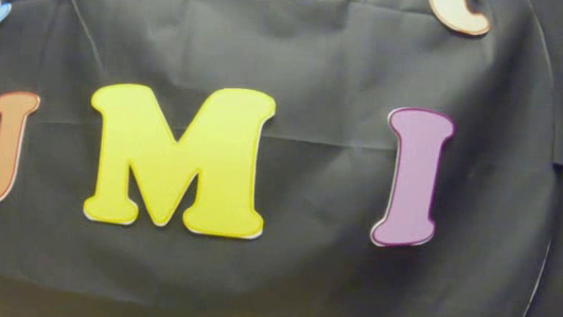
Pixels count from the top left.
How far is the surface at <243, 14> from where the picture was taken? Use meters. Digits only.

0.498

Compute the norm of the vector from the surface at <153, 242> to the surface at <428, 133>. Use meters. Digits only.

0.480

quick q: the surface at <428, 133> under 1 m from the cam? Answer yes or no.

yes

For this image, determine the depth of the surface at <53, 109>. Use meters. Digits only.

0.449

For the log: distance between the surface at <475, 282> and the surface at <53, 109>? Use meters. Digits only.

0.827

